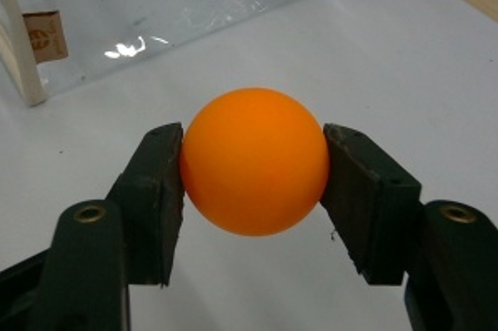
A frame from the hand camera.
<question>To correct an aim that landed on the small tan tag at (42, 22) when the orange ball was the target, which way in the image should it move, left or right? Answer in JSON.</question>
<answer>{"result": "right"}</answer>
<question>If the small tan tag at (42, 22) were slid straight up to the top edge of the photo, would it still be in the right half? Answer in JSON.</question>
<answer>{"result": "no"}</answer>
<question>If the gripper traveled in a straight line from the camera to each object, which trip would be shorter, the small tan tag at (42, 22) or the orange ball? Answer in JSON.</question>
<answer>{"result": "the orange ball"}</answer>
<question>If this photo were flipped upside down, would the orange ball appear above the small tan tag at (42, 22)? Answer in JSON.</question>
<answer>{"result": "yes"}</answer>
